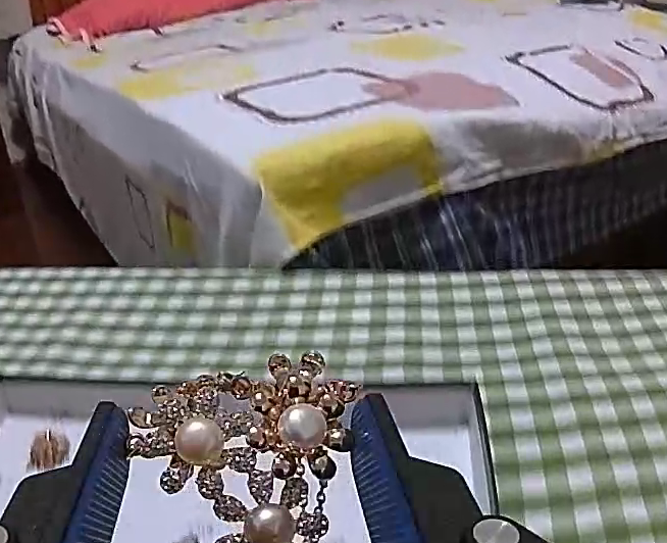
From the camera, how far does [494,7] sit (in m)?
1.56

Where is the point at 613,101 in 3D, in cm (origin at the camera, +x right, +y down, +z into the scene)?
(46.3, -26.9, 92.1)

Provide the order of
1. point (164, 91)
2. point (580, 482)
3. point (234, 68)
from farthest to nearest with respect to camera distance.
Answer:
point (234, 68) > point (164, 91) > point (580, 482)

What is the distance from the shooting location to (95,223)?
4.505 ft

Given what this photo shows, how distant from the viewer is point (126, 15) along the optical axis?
192.5 cm

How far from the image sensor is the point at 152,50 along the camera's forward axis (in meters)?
1.44

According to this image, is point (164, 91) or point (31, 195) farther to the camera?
point (31, 195)

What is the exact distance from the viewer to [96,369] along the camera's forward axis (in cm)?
48.0

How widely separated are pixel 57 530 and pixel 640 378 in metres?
0.42

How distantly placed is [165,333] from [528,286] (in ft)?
1.06

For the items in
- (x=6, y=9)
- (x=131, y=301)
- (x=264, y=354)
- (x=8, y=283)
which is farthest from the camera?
(x=6, y=9)

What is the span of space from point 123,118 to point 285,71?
0.27 m

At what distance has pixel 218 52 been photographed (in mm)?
1265

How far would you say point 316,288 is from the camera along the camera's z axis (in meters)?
0.57

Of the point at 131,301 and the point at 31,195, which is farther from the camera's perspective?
the point at 31,195

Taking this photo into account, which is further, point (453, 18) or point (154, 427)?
point (453, 18)

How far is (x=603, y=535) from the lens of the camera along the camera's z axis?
296mm

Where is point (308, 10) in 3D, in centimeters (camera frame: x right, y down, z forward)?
(-5.8, -77.7, 176.1)

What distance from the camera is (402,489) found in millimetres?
94

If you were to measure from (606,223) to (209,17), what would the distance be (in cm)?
150.7

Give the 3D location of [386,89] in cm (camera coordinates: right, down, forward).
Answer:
(7.6, -24.7, 83.2)

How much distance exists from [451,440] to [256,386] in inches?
10.43
